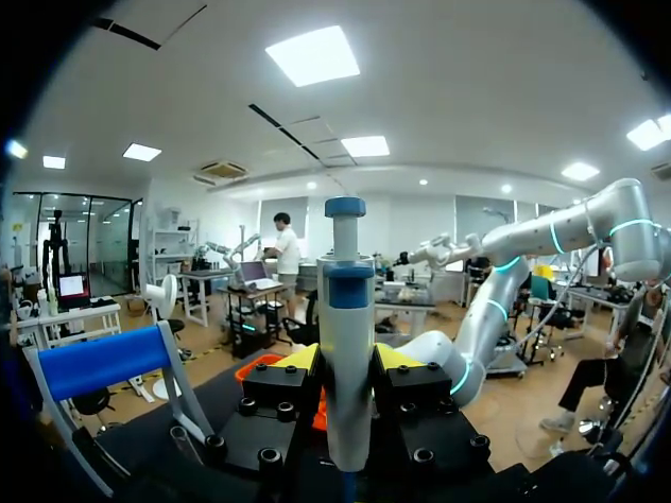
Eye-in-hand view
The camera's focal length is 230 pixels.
The distance between the lens and pixel (242, 166) is 3.62m.
The distance from the camera to pixel (483, 412) is 1.06m.
Pixel (426, 148) lies at roughly 2.80m from the camera.
The estimated distance from pixel (159, 202) to pixel (242, 166) is 1.99m.
